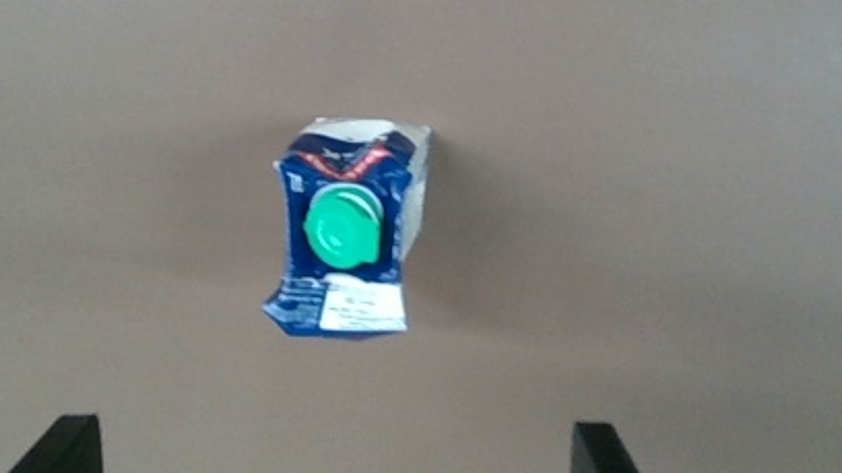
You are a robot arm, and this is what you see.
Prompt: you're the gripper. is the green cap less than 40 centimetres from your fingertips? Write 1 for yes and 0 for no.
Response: 1

